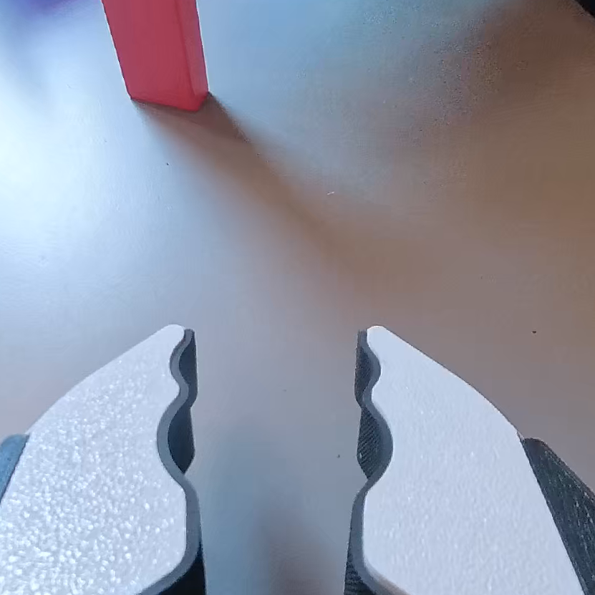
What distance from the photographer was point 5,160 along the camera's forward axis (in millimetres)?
220

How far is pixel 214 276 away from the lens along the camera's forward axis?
192 millimetres

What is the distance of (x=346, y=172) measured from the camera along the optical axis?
0.720 feet

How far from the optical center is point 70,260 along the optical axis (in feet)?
0.636

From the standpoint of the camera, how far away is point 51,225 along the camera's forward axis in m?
0.202

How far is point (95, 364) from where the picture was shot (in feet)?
0.564
